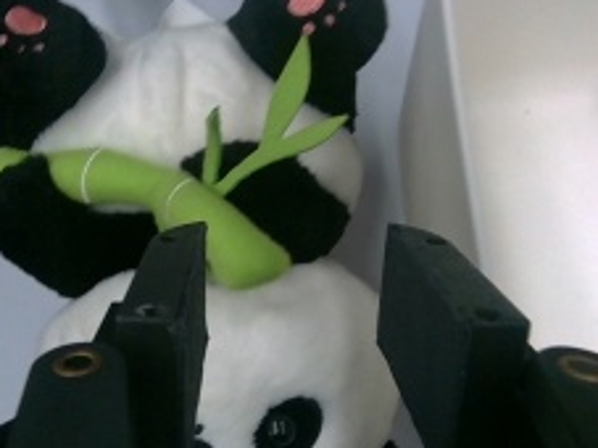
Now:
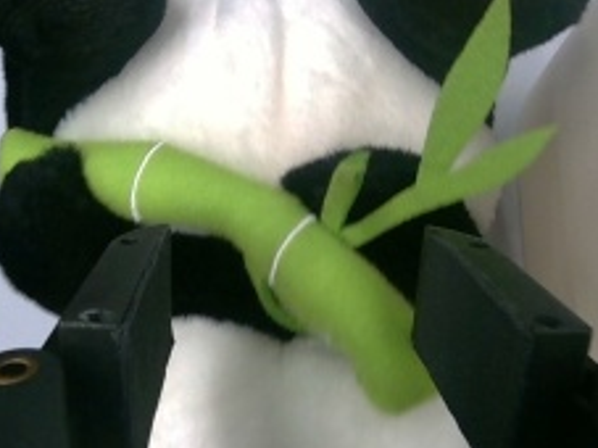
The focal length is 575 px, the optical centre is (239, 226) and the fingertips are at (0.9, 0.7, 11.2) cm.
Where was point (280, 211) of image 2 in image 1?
[174, 179]
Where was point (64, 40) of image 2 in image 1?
[30, 80]
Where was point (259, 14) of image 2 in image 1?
[168, 58]
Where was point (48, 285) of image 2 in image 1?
[28, 246]
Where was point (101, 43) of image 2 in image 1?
[58, 84]
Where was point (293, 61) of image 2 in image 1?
[190, 88]
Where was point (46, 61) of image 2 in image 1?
[21, 99]
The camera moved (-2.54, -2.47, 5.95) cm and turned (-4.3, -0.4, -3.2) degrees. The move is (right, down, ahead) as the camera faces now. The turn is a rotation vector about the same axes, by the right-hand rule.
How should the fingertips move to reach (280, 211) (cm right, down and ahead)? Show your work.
Same point in image 1: (174, 179)
Lens distortion: small
Corrected for the turn = (174, 179) rotated by (4.3, 0.4, 3.2) degrees = (181, 132)
Disparity in x = 181 - 280 = -99 px
Pixels from centre = 181 - 239 = -58 px
Depth = (focal length * move right - pixels from centre * move ahead) / disparity = (575 * (-2.54) - (-58) * 5.95) / (-99) = (-1460.5 - (-345.1)) / (-99) = -1115.4 / (-99) = 11.3 cm
Right of the camera = (x - centre x) * depth / focal length = (280 - 239) * 11.3 / 575 = 0.8 cm
Down from the camera = (y - centre y) * depth / focal length = (211 - 226) * 11.3 / 575 = -0.3 cm
Offset = (right, down, depth) - fingertips = (0.8, -0.3, 11.3) - (0.9, 0.7, 11.2) = (-0.1, -1.0, 0.1) cm
Is that point where the fingertips would close? yes
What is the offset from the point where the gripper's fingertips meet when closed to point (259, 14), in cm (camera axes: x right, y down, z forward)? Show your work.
Same point in image 1: (168, 58)
Lens distortion: small
Corrected for the turn = (168, 58) rotated by (4.3, 0.4, 3.2) degrees = (181, 6)
Disparity in x = 181 - 259 = -78 px
Pixels from centre = 181 - 239 = -58 px
Depth = (focal length * move right - pixels from centre * move ahead) / disparity = (575 * (-2.54) - (-58) * 5.95) / (-78) = (-1460.5 - (-345.1)) / (-78) = -1115.4 / (-78) = 14.3 cm
Right of the camera = (x - centre x) * depth / focal length = (259 - 239) * 14.3 / 575 = 0.5 cm
Down from the camera = (y - centre y) * depth / focal length = (14 - 226) * 14.3 / 575 = -5.3 cm
Offset = (right, down, depth) - fingertips = (0.5, -5.3, 14.3) - (0.9, 0.7, 11.2) = (-0.4, -6.0, 3.1) cm
Is that point where the fingertips would close? no
